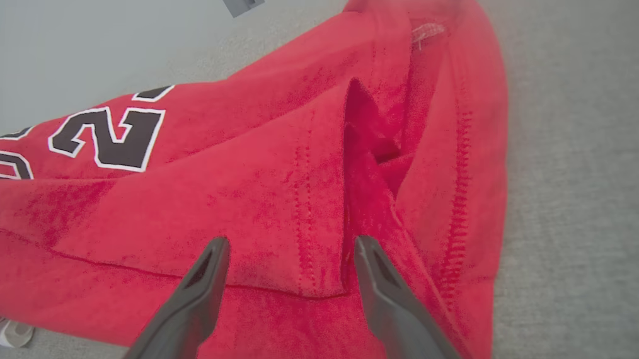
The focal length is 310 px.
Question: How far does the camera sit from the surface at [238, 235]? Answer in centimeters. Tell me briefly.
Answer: Its depth is about 12.1 cm.

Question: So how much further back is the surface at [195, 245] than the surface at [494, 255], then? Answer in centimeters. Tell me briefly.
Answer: It's 2.6 cm farther away.

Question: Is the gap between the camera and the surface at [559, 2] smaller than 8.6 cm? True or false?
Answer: false

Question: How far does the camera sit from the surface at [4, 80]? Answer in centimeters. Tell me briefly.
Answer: 75.6 cm or so.

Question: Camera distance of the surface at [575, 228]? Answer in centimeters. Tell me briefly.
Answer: The surface at [575, 228] sits about 10.0 cm away.

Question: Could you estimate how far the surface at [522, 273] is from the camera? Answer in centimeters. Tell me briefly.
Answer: It's 9.8 cm away.

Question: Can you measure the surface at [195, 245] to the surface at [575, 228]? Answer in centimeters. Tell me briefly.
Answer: They're about 13.5 cm apart.

